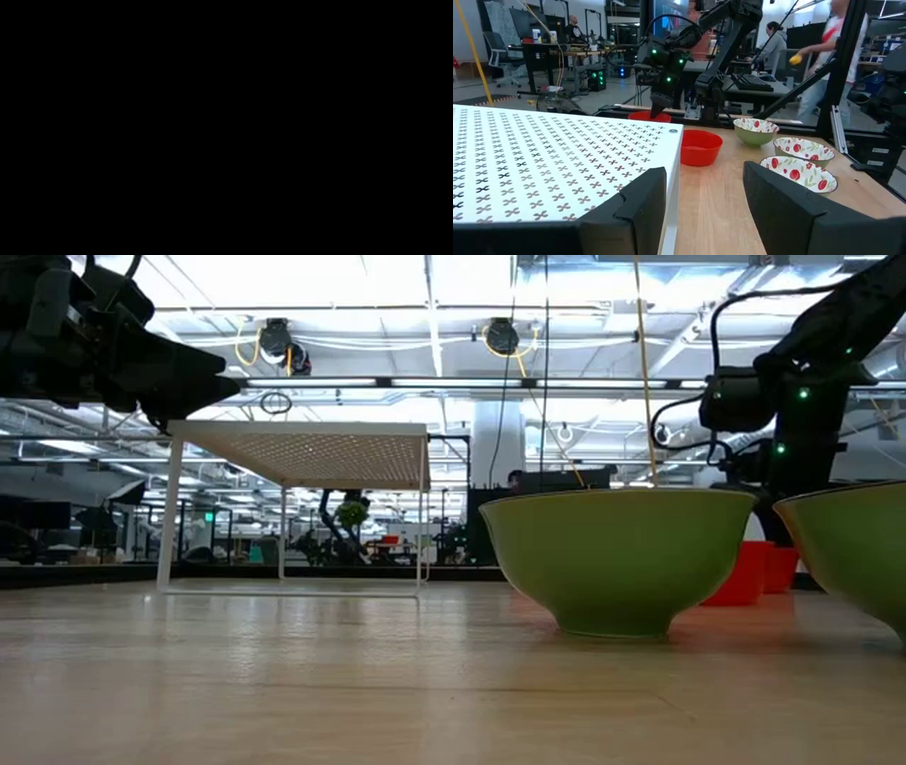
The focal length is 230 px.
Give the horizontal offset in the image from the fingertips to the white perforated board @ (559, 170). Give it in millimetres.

left 100

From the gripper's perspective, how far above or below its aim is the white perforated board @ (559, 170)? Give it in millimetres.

down 30

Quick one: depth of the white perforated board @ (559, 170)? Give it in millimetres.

168

